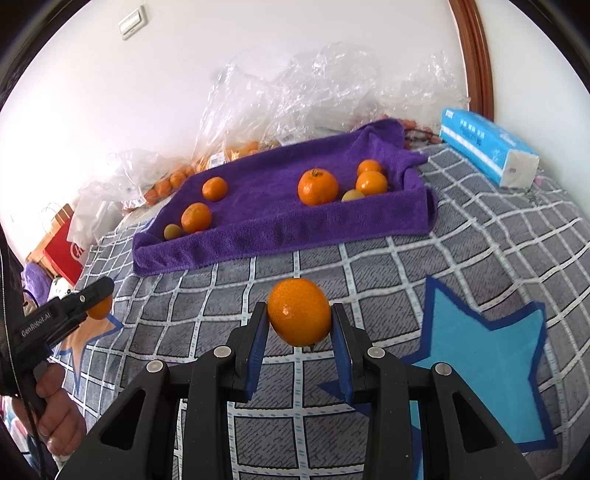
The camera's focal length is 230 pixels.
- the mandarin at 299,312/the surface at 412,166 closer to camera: The mandarin at 299,312
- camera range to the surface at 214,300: 19.0 cm
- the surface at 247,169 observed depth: 35.9 cm
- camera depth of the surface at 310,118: 34.5 cm
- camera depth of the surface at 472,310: 12.0 cm
